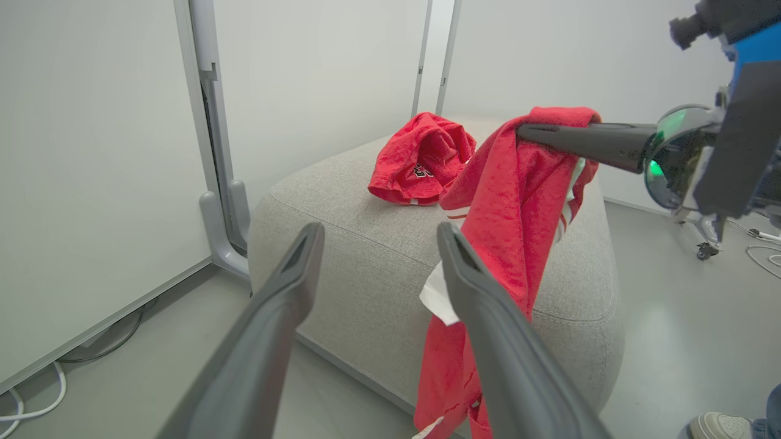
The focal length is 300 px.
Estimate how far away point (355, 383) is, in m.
0.559
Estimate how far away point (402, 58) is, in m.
1.249
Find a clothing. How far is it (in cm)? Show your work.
Position in the image: (427, 151)
Opposite edges: (389, 201), (451, 122)
Size in pixels = sqrt((451 - 389)**2 + (201 - 122)**2) = 100 px
Physical size ~ 14.8 cm
Distance = focal length * physical size / size in pixels = 300 * 14.8 / 100 = 44.4 cm
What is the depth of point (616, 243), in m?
1.115
